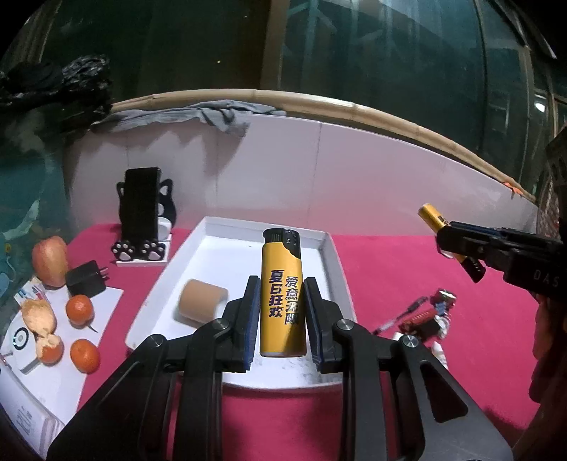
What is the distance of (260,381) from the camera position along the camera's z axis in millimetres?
192

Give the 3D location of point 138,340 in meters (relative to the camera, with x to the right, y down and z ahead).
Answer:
(-0.156, 0.119, 0.180)

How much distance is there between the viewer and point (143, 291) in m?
0.27

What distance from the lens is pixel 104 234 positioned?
0.36 metres

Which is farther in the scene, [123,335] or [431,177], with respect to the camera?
[431,177]

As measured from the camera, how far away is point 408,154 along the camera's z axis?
0.43m

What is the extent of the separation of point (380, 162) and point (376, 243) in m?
0.19

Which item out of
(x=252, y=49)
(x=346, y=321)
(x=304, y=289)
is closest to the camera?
(x=346, y=321)

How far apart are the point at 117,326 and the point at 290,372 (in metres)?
0.23

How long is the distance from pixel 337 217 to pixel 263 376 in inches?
14.66

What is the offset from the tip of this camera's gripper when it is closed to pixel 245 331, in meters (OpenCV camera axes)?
(-0.013, 0.003, -0.056)

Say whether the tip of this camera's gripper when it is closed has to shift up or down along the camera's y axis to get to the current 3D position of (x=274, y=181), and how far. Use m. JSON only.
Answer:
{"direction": "up", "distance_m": 0.135}

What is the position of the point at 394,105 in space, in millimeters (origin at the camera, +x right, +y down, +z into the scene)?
(386, -430, 576)

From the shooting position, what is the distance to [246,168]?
403 mm

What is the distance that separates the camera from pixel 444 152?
492mm

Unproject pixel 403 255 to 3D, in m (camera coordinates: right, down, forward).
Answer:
(0.283, 0.054, 0.446)

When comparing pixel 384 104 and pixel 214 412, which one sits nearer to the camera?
pixel 214 412

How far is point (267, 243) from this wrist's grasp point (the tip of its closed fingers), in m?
0.03

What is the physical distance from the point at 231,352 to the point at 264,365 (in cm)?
17.7

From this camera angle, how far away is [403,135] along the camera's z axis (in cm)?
45.3

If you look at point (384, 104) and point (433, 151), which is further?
point (384, 104)

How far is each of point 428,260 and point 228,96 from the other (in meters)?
0.57

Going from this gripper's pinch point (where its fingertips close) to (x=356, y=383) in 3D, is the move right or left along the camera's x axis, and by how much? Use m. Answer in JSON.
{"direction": "right", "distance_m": 0.022}

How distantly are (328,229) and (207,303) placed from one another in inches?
13.33

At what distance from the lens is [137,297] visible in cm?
25.7

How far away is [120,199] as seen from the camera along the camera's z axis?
1.044ft

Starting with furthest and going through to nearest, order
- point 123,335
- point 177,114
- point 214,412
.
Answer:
point 177,114, point 123,335, point 214,412
